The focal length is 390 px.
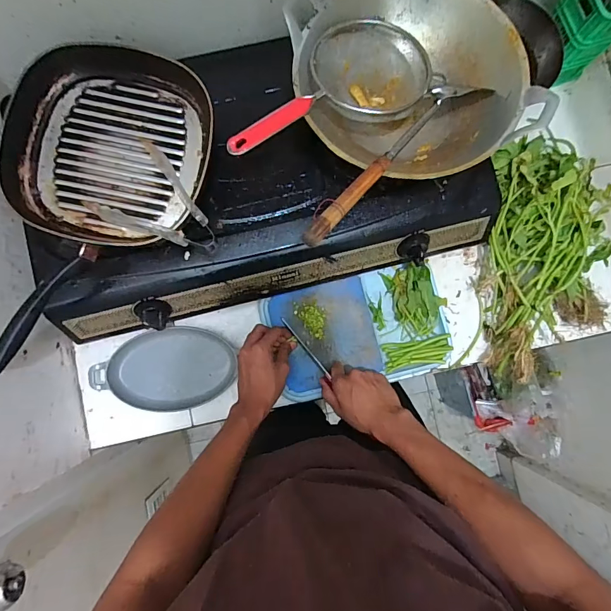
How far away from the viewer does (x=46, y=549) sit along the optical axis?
64.5 cm

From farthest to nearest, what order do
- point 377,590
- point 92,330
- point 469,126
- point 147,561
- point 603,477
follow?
1. point 603,477
2. point 92,330
3. point 469,126
4. point 147,561
5. point 377,590

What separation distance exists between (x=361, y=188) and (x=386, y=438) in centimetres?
32.2

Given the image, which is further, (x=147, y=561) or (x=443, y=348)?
(x=443, y=348)

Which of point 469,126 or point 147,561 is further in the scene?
point 469,126

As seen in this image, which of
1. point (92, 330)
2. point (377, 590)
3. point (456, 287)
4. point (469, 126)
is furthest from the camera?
point (456, 287)

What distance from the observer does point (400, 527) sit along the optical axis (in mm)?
354

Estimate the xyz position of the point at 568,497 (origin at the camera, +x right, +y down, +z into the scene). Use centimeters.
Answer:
(73.8, 53.9, 110.4)

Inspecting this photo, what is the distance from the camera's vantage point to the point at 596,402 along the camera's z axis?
990mm

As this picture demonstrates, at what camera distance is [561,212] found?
0.647 m

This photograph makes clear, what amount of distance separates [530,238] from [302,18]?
19.41 inches

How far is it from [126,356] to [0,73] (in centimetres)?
47.6

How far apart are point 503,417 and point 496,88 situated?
0.933m

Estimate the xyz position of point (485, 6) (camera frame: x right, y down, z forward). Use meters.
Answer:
(0.239, -0.397, 0.523)

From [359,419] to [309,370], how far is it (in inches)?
5.42

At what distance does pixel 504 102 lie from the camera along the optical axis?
525 mm

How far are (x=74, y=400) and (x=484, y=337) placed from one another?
0.708m

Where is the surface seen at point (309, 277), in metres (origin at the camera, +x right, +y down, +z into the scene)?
(0.007, -0.045, 0.636)

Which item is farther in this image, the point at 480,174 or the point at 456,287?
the point at 456,287

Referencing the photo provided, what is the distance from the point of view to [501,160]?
0.719 m

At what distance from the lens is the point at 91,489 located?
2.558 feet

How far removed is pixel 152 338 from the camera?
679 mm

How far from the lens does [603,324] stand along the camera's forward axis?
0.696 meters
